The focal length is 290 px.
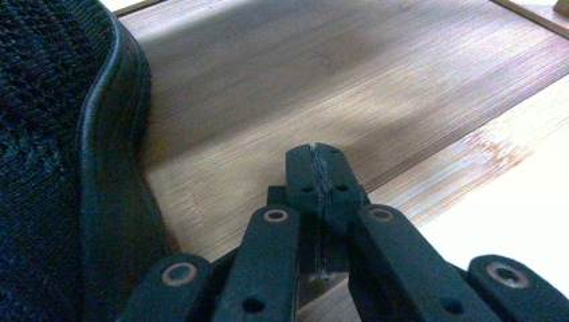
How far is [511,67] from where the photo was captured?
0.462 feet

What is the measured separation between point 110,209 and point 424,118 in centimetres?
12.8

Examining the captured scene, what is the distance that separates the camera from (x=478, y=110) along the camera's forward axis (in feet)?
0.424

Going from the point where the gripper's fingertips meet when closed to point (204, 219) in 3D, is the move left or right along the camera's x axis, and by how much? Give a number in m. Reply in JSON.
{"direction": "left", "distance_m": 0.041}

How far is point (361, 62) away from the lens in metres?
0.152

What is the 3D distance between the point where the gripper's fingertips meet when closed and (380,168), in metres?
0.030

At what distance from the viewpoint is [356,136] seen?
0.128m

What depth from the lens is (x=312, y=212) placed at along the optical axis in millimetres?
78

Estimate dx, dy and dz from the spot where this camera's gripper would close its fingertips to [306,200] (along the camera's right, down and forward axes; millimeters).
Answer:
(-4, 3, -37)

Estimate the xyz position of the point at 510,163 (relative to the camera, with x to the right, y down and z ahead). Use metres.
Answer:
(0.090, 0.001, 0.115)

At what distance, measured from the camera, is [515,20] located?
158mm

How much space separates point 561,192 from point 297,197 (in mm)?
107

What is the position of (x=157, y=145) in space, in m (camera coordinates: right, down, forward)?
(-0.059, -0.007, 0.134)

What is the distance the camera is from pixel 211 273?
0.058 meters

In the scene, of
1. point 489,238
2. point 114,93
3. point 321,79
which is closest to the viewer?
point 489,238

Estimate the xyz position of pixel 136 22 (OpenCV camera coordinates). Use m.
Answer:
(-0.096, -0.091, 0.188)

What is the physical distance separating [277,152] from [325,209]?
0.055 m

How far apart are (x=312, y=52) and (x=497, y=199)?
0.110 m

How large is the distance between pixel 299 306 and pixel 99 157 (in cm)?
8.5

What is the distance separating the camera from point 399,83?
14.2 centimetres

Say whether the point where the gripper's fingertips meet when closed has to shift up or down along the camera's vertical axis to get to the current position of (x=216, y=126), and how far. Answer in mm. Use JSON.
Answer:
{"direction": "up", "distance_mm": 24}

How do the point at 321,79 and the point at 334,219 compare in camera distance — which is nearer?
the point at 334,219

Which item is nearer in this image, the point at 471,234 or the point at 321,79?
the point at 471,234

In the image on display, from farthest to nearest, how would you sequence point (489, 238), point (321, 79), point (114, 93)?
point (321, 79)
point (114, 93)
point (489, 238)

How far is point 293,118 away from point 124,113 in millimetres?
75

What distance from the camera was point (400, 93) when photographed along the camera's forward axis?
0.139 meters

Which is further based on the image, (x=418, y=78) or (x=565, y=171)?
(x=418, y=78)
